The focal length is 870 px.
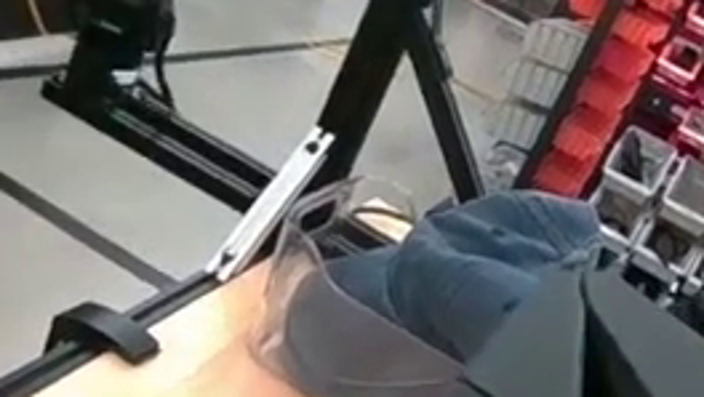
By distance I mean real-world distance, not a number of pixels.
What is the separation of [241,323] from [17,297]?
5.028ft

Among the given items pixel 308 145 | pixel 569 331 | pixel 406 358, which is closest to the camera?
pixel 569 331

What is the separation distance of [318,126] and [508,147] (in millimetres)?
2332

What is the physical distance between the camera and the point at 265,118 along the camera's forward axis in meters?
3.35

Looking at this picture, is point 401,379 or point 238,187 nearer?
point 401,379

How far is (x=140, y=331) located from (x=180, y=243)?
76.00 inches

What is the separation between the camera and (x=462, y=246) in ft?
1.80

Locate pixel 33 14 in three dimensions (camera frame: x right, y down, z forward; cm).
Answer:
(-105.9, -62.8, 307.6)

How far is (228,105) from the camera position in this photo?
3.32m

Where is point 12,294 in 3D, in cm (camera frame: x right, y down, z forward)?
(-73.2, 20.8, 203.0)

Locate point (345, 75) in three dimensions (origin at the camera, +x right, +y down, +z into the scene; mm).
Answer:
(-3, -105, 739)

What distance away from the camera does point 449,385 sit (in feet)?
1.75

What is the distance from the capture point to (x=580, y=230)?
1.758 ft

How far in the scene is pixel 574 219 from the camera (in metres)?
0.54

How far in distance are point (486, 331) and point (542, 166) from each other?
7.780 ft

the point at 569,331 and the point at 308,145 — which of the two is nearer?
the point at 569,331

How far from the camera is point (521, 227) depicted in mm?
552

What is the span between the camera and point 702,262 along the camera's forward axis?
2.17 metres

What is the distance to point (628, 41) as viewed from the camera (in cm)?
252.9

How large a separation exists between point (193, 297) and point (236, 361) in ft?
0.25

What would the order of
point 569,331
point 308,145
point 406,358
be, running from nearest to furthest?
point 569,331 → point 406,358 → point 308,145

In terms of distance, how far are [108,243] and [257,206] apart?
1.73m
